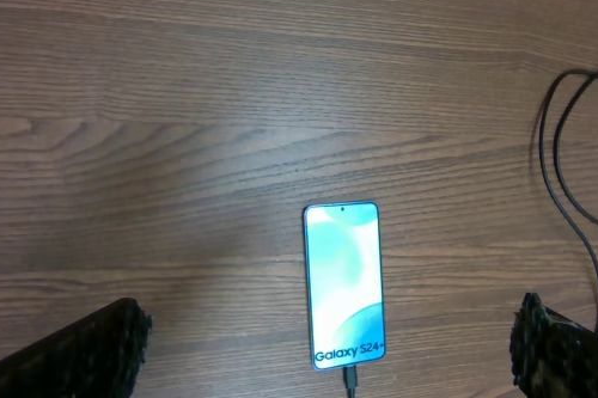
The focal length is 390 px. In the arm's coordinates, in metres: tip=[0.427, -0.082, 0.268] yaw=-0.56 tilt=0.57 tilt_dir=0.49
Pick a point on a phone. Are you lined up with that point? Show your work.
Phone: at (342, 244)
Where the gripper would land: (241, 229)
Offset right in the picture ~ 0.094 m
Offset up in the picture ~ -0.015 m
Picture right, in the arm's axes = (cos(yaw), sin(yaw)) = (cos(-0.56), sin(-0.56)) = (0.847, -0.531)
Picture up, in the arm's axes = (-sin(yaw), cos(yaw)) = (0.531, 0.847)
Move = offset right * picture right + offset up * picture up = 0.094 * (0.847, -0.531) + (-0.015) * (0.531, 0.847) = (0.072, -0.063) m
Target = tip + move = (0.427, -0.082) + (0.072, -0.063) = (0.499, -0.145) m
Distance to move = sqrt(0.072**2 + (-0.063)**2) = 0.096 m
Lined up (within 0.02 m)? 0.096 >= 0.02, so no
